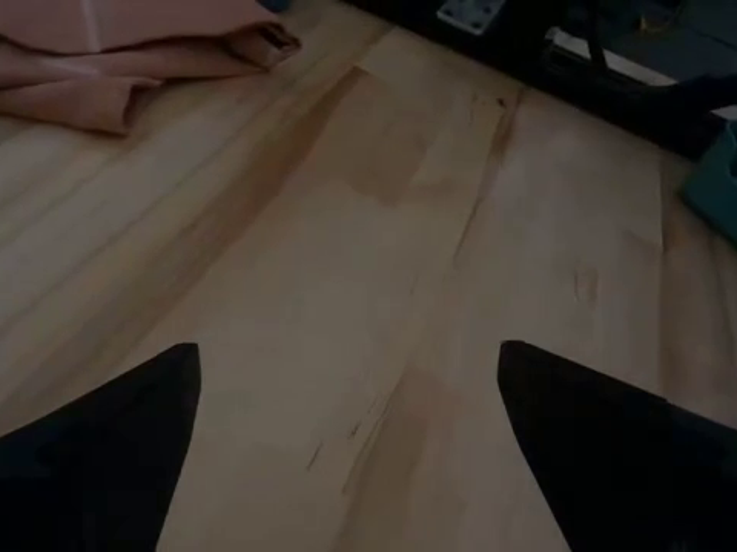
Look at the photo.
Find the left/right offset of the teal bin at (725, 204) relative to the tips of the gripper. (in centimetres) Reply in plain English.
It's 31.4 cm to the right.
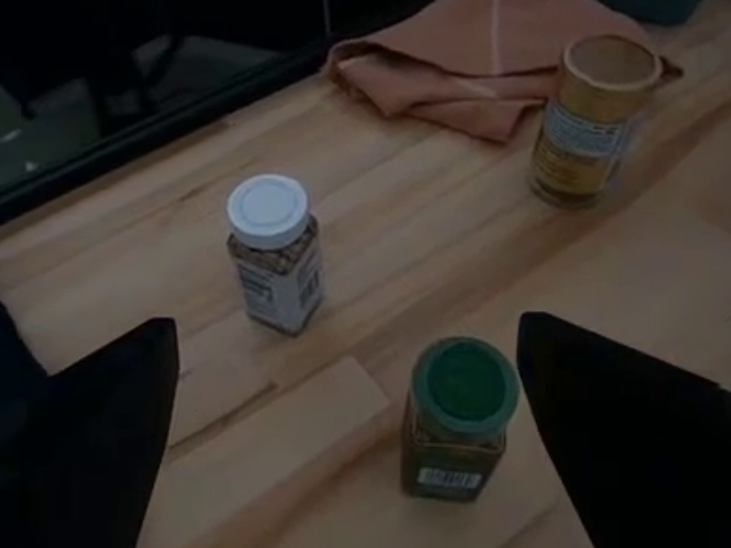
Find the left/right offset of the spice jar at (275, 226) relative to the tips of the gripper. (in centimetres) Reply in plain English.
It's 2.1 cm to the left.
